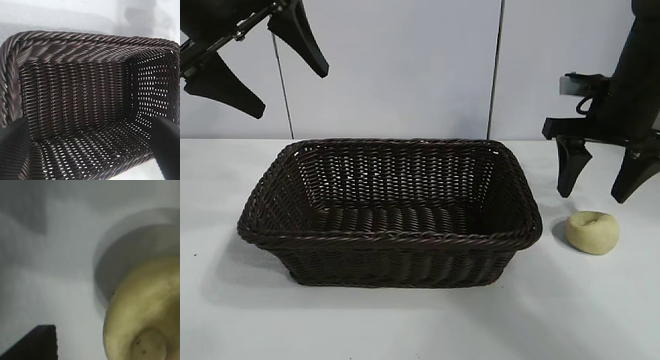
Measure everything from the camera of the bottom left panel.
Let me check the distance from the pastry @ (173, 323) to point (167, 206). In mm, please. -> 53
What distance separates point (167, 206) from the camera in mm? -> 164
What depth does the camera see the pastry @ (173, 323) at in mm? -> 160
